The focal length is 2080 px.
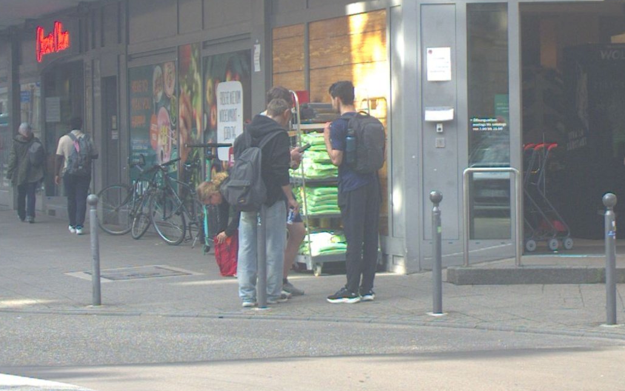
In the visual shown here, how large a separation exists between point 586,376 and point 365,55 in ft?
29.4

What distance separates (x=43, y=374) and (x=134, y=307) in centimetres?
501

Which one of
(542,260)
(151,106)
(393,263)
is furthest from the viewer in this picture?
(151,106)

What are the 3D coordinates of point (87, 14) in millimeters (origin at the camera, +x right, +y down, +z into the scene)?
(-3581, -2874, 32964)

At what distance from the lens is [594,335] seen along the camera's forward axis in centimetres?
1488

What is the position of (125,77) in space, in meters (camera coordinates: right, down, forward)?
(-2.83, -1.77, 31.32)

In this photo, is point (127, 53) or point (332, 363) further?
point (127, 53)

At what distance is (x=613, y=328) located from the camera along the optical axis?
592 inches

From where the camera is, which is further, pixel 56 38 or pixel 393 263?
pixel 56 38

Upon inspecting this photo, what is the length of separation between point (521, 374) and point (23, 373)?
9.69ft

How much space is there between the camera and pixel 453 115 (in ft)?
62.5

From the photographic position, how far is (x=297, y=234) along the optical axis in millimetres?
16998

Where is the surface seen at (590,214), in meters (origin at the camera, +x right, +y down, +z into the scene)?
(2.89, 0.20, 21.71)

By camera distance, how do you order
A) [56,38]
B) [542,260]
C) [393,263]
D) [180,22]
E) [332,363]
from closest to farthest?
[332,363] → [393,263] → [542,260] → [180,22] → [56,38]

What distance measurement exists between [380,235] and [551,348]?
315 centimetres

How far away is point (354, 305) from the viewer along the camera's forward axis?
1698 centimetres

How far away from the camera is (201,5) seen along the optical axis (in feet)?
87.3

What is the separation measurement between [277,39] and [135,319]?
23.5ft

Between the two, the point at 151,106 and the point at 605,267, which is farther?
the point at 151,106

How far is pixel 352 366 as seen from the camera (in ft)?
42.0

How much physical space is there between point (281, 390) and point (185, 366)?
5.05ft

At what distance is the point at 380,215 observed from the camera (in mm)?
16936

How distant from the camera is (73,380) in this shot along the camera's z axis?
1200cm
